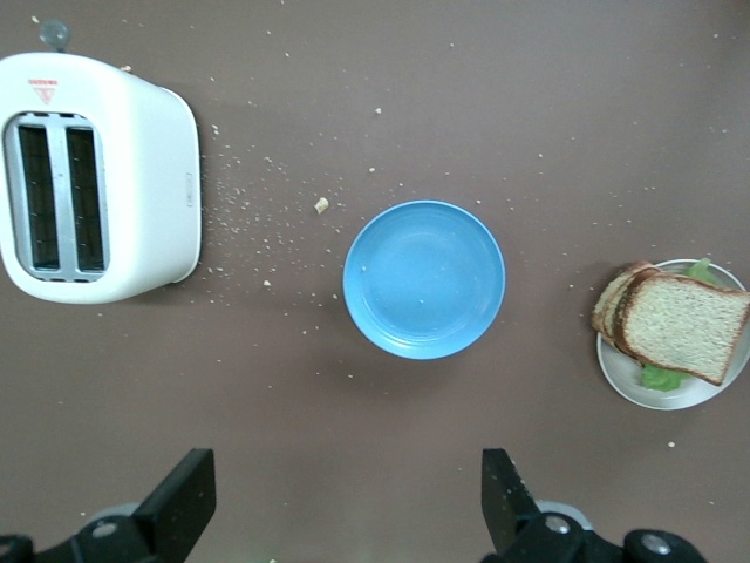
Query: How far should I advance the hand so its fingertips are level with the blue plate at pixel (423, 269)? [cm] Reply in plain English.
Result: Along the tool axis, the blue plate at pixel (423, 269) sits beyond the tool tip by 41.2 cm.
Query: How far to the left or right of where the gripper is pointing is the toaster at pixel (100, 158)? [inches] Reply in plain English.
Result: Measured sideways from the fingers, the position of the toaster at pixel (100, 158) is 9.3 in to the left.
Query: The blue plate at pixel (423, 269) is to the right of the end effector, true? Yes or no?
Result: yes
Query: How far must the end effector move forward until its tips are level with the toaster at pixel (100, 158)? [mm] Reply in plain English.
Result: Projected onto the approach axis, the distance from the fingertips to the toaster at pixel (100, 158) comes to 245 mm.
